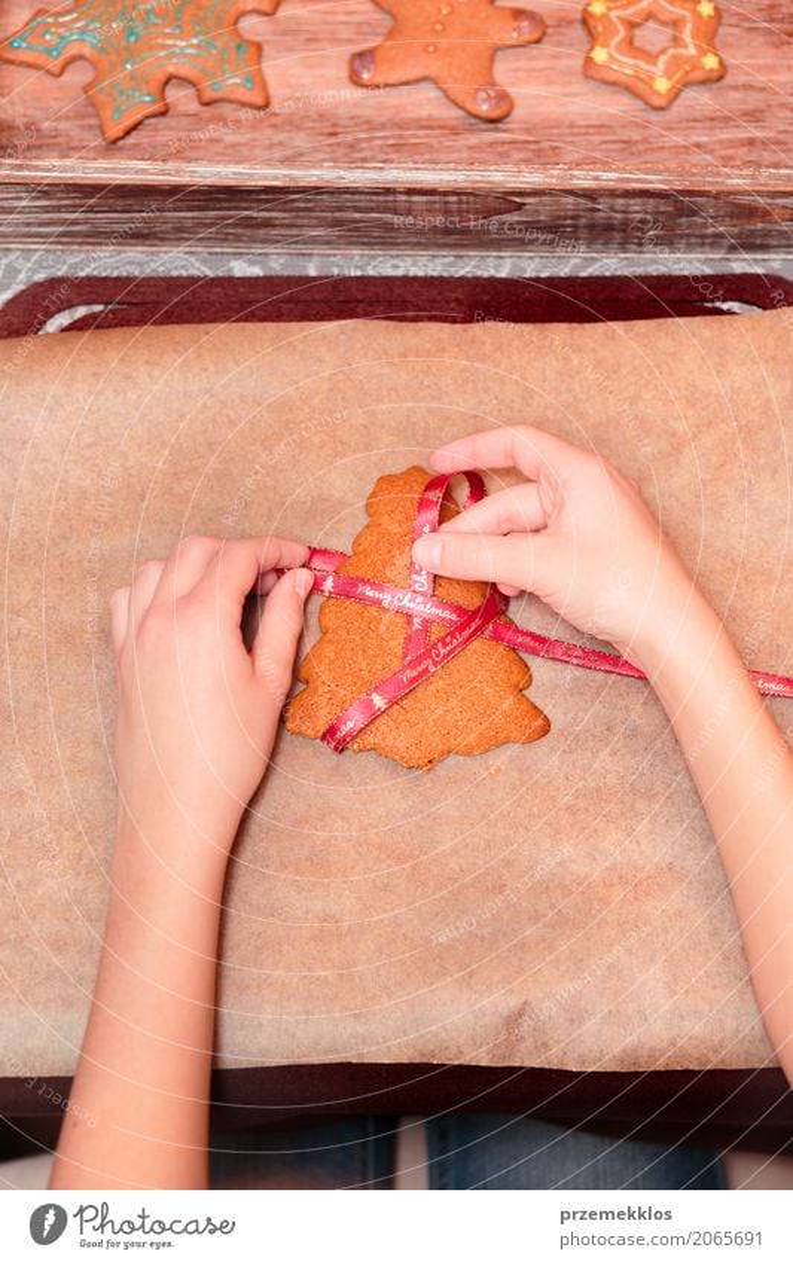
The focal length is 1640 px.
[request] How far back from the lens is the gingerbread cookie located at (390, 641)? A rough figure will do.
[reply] Somewhere near 65 cm.
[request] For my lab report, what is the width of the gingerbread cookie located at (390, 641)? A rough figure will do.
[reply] roughly 10 cm
